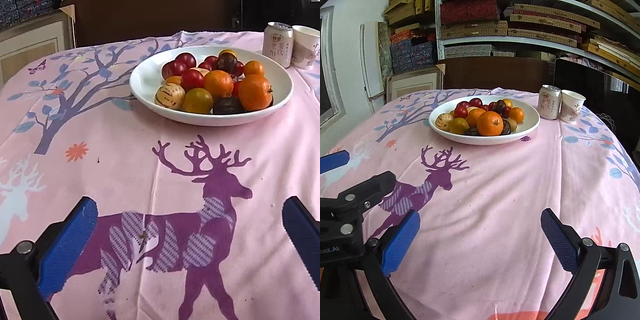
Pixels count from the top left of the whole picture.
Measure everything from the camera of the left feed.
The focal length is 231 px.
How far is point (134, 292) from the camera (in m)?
0.146
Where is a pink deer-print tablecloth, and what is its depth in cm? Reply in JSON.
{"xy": [305, 144], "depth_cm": 26.8}
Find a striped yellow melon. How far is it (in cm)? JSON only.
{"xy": [169, 94], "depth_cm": 27.8}
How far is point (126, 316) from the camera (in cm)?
12.9
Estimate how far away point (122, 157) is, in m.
0.257
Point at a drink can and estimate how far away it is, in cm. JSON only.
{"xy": [278, 44], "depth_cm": 40.7}
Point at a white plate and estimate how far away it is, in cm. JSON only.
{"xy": [148, 76], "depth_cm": 37.9}
